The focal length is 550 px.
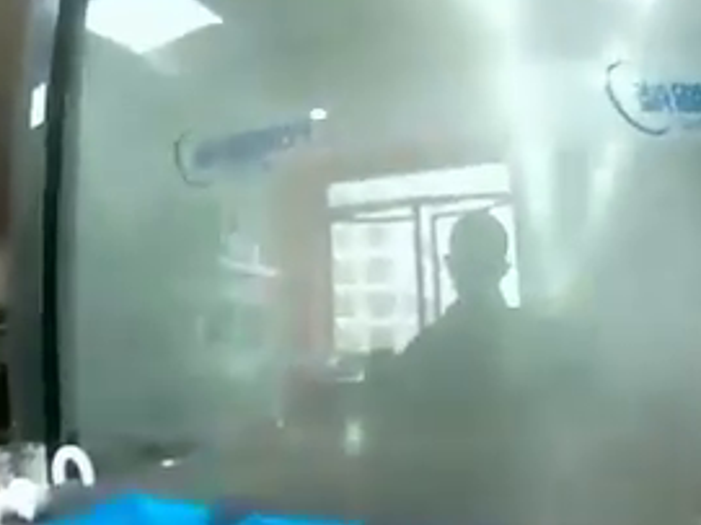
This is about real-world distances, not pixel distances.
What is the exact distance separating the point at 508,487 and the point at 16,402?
864mm

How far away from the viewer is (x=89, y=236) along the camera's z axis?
35.63 inches

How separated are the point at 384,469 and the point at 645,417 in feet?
1.13

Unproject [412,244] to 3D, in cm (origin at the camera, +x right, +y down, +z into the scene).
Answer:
(7.9, -2.4, 70.0)

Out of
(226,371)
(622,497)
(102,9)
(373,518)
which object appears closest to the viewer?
(622,497)

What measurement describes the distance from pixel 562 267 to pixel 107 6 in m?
0.95

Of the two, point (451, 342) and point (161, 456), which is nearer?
point (451, 342)

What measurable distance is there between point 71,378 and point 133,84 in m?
0.56

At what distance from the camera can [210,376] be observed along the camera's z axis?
78.3 centimetres

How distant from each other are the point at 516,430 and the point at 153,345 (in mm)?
561

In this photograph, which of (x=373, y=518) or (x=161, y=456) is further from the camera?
(x=161, y=456)

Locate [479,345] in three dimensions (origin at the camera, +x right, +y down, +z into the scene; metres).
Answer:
(0.160, 0.094, 0.657)

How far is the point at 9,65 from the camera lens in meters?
1.13

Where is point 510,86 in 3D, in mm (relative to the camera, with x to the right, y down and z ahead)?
(216, -232, 676)

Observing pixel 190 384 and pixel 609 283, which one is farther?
pixel 190 384

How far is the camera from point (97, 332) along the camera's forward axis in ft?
2.88

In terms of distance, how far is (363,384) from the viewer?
2.306 ft

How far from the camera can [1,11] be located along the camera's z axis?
46.49 inches

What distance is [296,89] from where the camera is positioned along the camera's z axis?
78.3 cm

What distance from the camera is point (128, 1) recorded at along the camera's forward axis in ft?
3.07

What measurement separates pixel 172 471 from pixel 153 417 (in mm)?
94

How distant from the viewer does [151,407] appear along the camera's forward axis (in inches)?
32.23

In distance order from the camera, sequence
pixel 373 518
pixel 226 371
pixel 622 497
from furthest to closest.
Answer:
pixel 226 371 > pixel 373 518 > pixel 622 497
